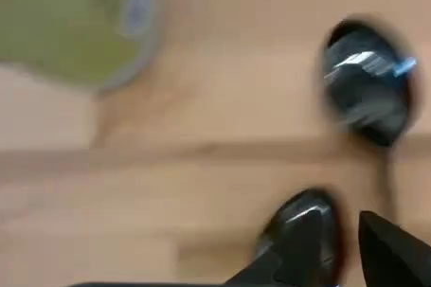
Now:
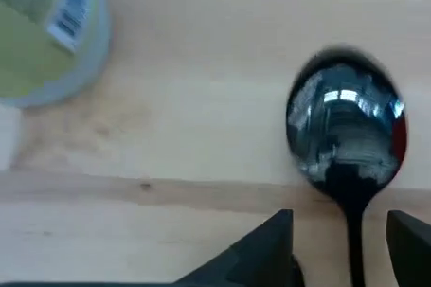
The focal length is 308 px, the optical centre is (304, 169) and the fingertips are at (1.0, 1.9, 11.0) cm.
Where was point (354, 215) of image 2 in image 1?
[380, 158]
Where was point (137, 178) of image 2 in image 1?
[199, 142]
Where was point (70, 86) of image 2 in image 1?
[134, 69]
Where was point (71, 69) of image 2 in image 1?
[135, 56]
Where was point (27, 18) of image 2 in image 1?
[108, 20]
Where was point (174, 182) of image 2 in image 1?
[230, 143]
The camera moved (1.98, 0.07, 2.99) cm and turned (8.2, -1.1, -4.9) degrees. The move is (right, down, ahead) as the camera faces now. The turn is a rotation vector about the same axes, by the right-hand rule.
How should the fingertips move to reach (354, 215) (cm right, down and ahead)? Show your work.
In image 1: (380, 158)
Lens distortion: small
Corrected for the turn = (380, 158) rotated by (-8.2, 1.1, 4.9) degrees = (386, 209)
Shift in x = 386 − 354 = 32 px
Pixels from centre = 386 − 304 = 82 px
Depth = (focal length × move right − pixels from centre × move ahead) / shift = (308 × 1.98 − 82 × 2.99) / 32 = (609.84 − 245.18) / 32 = 364.66 / 32 = 11.4 cm
Right of the camera = (x − centre x) × depth / focal length = (354 − 304) × 11.4 / 308 = 1.9 cm
Down from the camera = (y − centre y) × depth / focal length = (215 − 169) × 11.4 / 308 = 1.7 cm
Offset = (right, down, depth) − fingertips = (1.9, 1.7, 11.4) − (1.0, 1.9, 11.0) = (0.9, -0.2, 0.4) cm
Would closing now pinch that exact spot? yes
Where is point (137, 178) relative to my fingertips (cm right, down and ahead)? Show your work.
In image 1: (199, 142)
Lens distortion: small
Corrected for the turn = (199, 142) rotated by (-8.2, 1.1, 4.9) degrees = (207, 178)
Shift in x = 207 − 137 = 70 px
Pixels from centre = 207 − 304 = -97 px
Depth = (focal length × move right − pixels from centre × move ahead) / shift = (308 × 1.98 − (-97) × 2.99) / 70 = (609.84 − (-290.03)) / 70 = 899.87 / 70 = 12.9 cm
Right of the camera = (x − centre x) × depth / focal length = (137 − 304) × 12.9 / 308 = -7.0 cm
Down from the camera = (y − centre y) × depth / focal length = (178 − 169) × 12.9 / 308 = 0.4 cm
Offset = (right, down, depth) − fingertips = (-7.0, 0.4, 12.9) − (1.0, 1.9, 11.0) = (-8.0, -1.5, 1.9) cm
Would closing now pinch that exact spot? no
